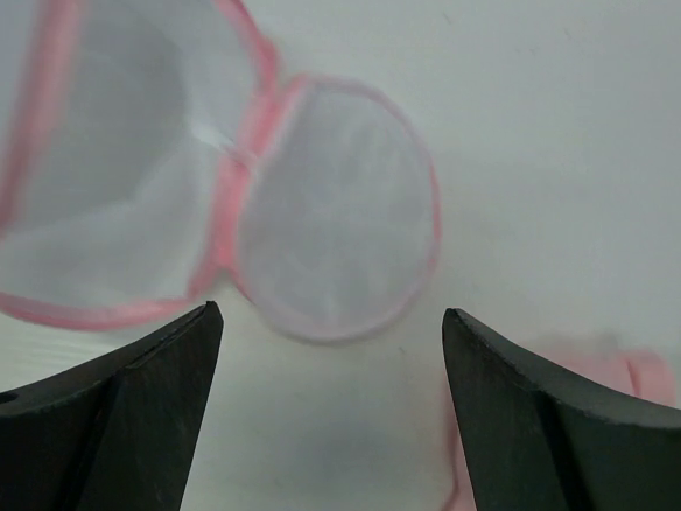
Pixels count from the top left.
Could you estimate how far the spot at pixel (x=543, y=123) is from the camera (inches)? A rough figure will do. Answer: 15 in
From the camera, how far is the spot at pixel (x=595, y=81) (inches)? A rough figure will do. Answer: 16 in
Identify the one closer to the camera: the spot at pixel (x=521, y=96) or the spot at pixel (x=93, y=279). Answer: the spot at pixel (x=93, y=279)
